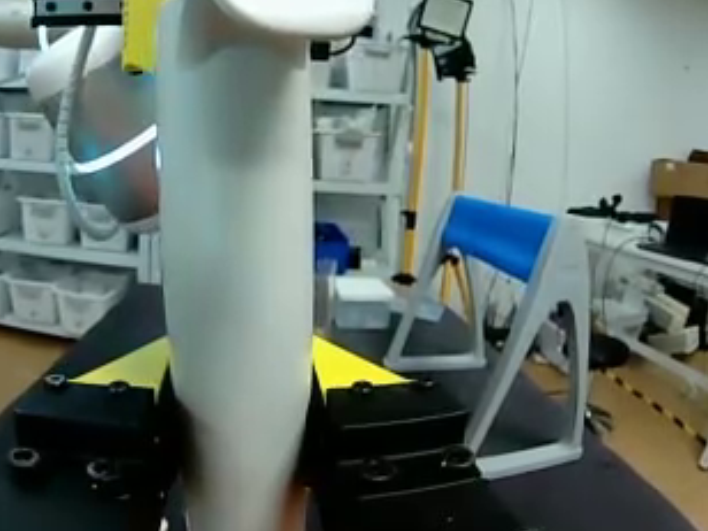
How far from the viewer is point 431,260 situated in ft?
2.29

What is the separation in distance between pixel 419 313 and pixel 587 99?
2709 mm

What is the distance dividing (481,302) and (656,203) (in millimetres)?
3251

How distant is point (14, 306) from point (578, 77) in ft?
11.99

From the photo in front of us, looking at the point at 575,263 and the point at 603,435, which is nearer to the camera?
the point at 575,263

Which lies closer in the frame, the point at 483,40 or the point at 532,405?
the point at 532,405

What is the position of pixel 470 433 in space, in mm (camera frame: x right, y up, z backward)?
(121, -169, -457)

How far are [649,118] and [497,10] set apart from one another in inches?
57.74

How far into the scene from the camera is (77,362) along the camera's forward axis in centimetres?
59.8

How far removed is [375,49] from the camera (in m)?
2.07

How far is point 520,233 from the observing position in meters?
0.49

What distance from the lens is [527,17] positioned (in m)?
2.71

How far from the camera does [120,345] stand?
68.9 cm

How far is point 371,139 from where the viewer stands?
213.9 cm

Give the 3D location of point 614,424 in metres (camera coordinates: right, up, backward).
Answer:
(1.240, -0.785, -1.953)

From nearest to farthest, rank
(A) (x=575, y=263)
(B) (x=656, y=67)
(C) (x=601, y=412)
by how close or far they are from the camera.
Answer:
(A) (x=575, y=263) < (C) (x=601, y=412) < (B) (x=656, y=67)

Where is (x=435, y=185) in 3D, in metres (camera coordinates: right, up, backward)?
(0.478, 0.447, -2.762)

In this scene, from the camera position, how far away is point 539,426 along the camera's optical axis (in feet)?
1.86

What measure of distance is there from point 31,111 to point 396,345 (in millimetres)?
2632

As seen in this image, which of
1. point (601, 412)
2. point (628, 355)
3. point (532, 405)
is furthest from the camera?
point (601, 412)

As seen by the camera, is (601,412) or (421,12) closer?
(421,12)

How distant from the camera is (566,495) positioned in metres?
0.42

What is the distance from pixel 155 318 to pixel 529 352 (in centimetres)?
246.9
